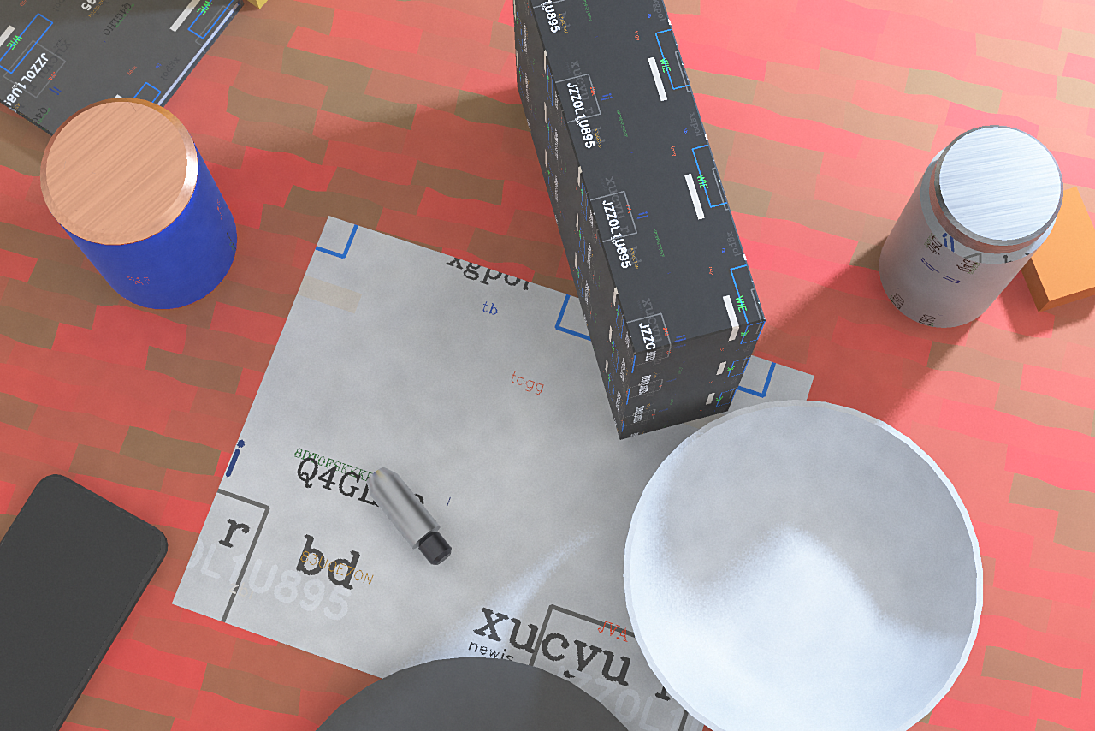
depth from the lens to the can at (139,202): 30.7 inches
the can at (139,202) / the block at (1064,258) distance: 18.3 inches
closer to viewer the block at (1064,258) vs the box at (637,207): the box
